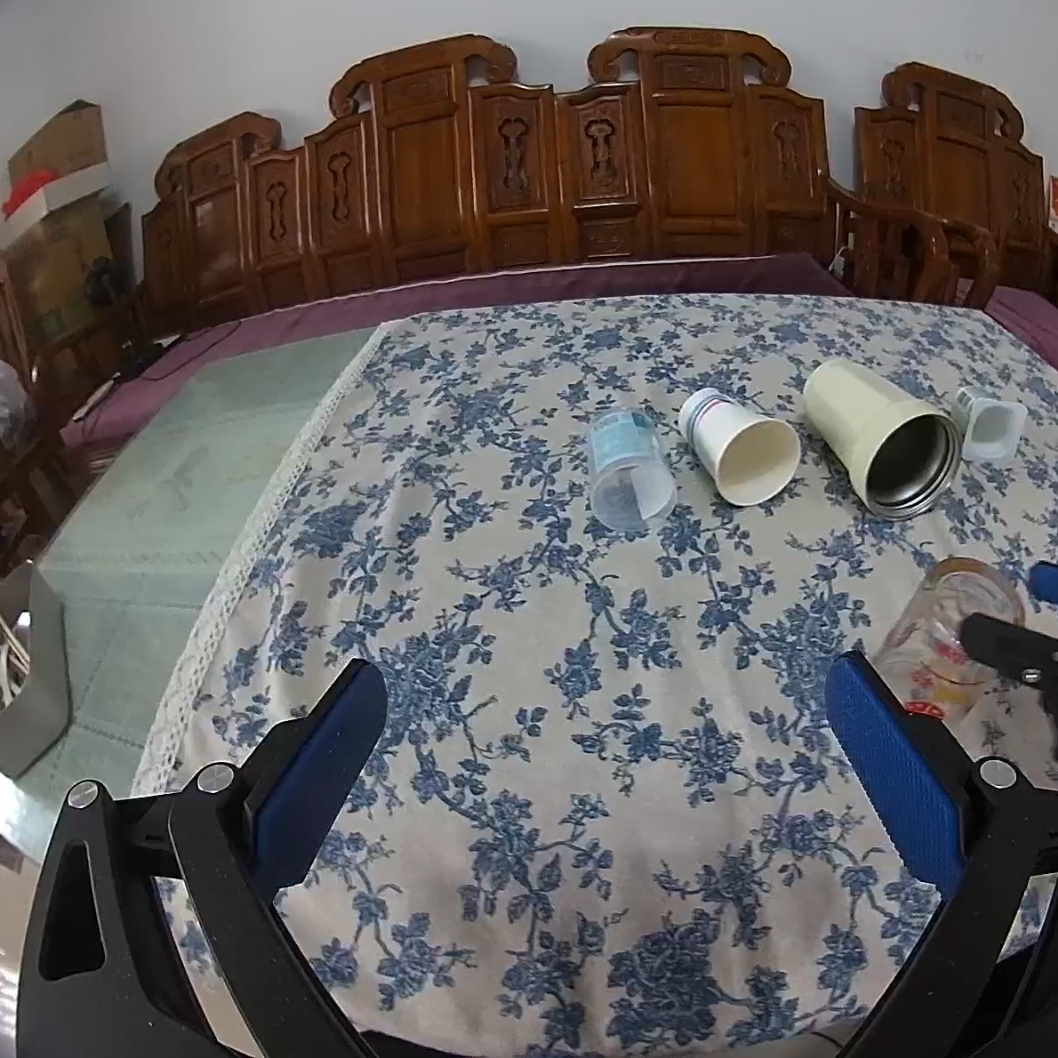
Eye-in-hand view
- Camera distance of the small white cup at pixel column 993, row 427 (cm)? No need to be exact. Tell me briefly.
- Approximately 41 centimeters.
- Let me know the depth of the paper cup at pixel column 742, row 447. [cm] No need to be exact. Tell me briefly.
- Roughly 37 centimeters from the viewpoint.
- From the image, estimate how long the paper cup at pixel column 742, row 447 really is. [cm] No need to be exact. Tell me briefly.
- I make the paper cup at pixel column 742, row 447 about 10 centimeters.
- Check whether the paper cup at pixel column 742, row 447 measures more than 14 centimeters from side to side. Yes or no?
- no
- What's the as-the-crow-flies distance from the small white cup at pixel column 993, row 427 to the paper cup at pixel column 742, row 447 (cm)? No need to be exact. Tell me briefly.
- Close to 27 centimeters.
